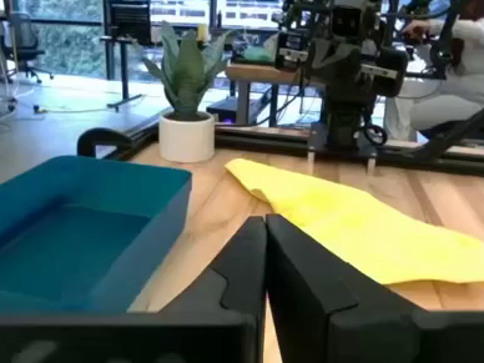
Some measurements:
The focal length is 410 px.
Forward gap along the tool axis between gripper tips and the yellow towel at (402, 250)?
27.2cm

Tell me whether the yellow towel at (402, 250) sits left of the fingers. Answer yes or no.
no

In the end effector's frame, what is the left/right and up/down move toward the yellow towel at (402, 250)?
right: 17.7cm / down: 17.7cm

